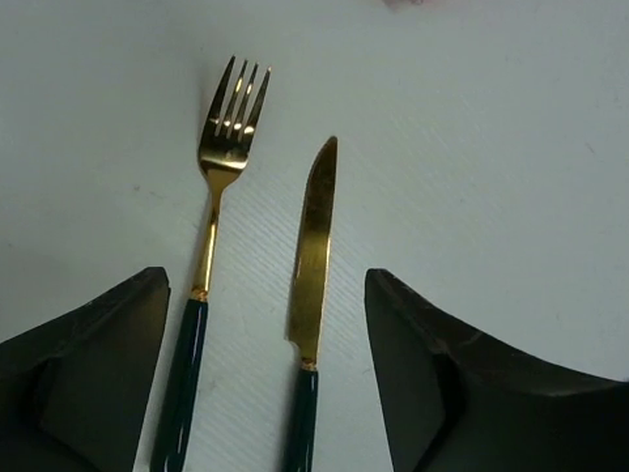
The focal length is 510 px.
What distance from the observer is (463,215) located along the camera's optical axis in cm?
29.7

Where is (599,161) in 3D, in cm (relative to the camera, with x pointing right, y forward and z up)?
(18.9, 34.4, 5.0)

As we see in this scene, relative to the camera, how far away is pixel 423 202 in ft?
0.936

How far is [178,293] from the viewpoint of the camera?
0.230 m

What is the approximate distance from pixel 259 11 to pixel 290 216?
101 millimetres

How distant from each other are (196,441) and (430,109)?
0.210 metres

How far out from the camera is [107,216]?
0.710 ft

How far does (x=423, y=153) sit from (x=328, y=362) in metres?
0.124

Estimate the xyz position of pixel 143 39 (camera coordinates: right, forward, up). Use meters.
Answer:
(-0.076, 0.221, 0.087)

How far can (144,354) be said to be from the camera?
0.123 m

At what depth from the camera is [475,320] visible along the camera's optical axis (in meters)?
0.303

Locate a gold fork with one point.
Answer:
(215, 195)

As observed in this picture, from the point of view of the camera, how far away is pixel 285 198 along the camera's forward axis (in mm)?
251

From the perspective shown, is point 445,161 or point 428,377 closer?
point 428,377

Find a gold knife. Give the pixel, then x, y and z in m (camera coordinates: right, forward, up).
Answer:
(315, 243), at (0.000, 0.257, -0.004)

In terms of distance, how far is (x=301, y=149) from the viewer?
254 millimetres

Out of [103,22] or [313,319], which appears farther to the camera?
[313,319]

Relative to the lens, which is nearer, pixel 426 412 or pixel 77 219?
pixel 426 412

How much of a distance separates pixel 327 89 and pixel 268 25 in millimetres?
43
